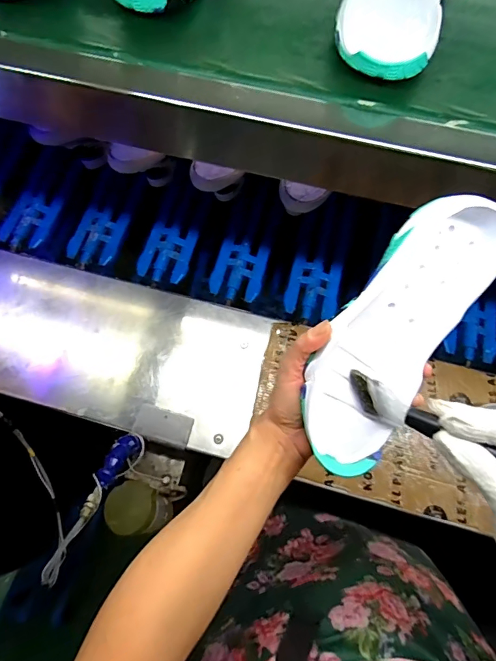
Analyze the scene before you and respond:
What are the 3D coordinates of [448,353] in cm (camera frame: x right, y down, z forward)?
(34.7, 3.8, 76.4)

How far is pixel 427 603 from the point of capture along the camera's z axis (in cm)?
43.6

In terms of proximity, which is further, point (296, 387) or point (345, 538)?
point (345, 538)

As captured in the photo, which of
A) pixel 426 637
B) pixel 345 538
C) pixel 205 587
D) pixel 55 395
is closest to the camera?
pixel 205 587

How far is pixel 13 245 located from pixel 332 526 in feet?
2.398

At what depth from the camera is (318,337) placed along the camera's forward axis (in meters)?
0.352

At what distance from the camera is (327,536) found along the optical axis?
0.558 metres

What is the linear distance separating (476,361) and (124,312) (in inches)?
23.97

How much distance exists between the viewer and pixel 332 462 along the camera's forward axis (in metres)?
0.375

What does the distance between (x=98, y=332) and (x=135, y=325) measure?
0.064 metres

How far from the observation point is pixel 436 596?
45.9 centimetres

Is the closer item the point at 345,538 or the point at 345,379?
the point at 345,379

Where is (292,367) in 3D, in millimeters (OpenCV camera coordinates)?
(37, 30, 367)

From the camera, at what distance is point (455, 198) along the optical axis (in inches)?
13.31

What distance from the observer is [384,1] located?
395 mm

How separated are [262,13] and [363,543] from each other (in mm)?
597

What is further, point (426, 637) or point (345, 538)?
point (345, 538)

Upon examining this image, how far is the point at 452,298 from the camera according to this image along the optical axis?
0.362 meters

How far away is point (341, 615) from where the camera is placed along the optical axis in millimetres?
398

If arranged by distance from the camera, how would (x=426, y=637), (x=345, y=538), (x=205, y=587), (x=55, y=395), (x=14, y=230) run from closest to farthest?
1. (x=205, y=587)
2. (x=426, y=637)
3. (x=345, y=538)
4. (x=55, y=395)
5. (x=14, y=230)

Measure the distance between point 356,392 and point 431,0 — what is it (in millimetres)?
382

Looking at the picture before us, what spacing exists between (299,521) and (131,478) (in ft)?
0.882

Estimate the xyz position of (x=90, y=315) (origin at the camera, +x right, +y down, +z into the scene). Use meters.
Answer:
(-0.271, -0.028, 0.736)
